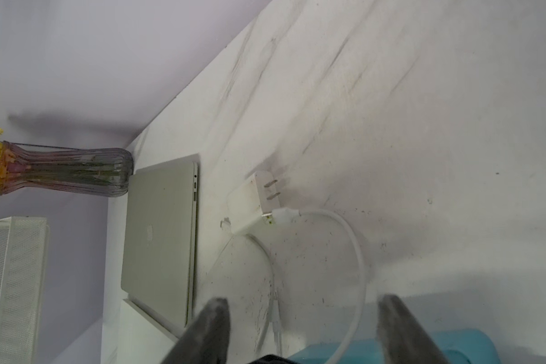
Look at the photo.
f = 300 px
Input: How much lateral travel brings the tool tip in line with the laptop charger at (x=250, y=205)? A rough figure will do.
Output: Left by 5 cm.
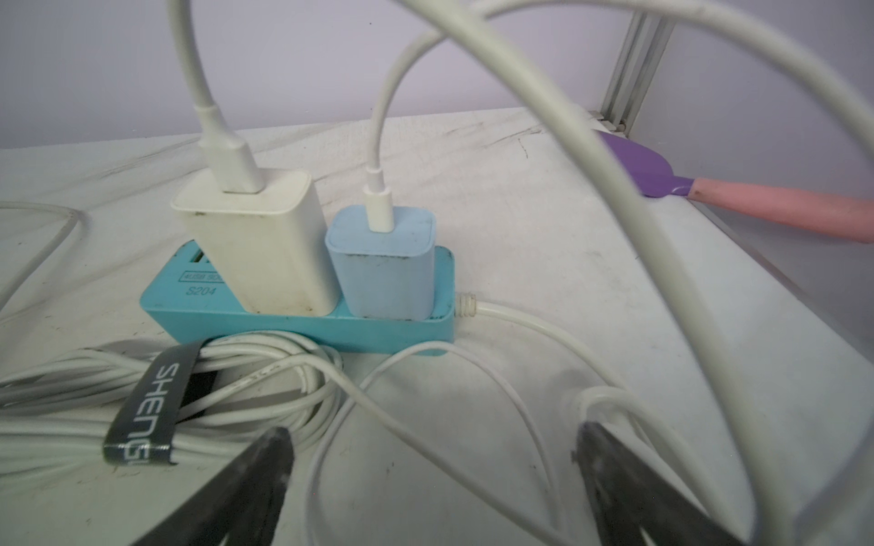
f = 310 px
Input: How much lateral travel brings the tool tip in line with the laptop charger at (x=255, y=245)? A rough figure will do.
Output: Left by 7 cm.
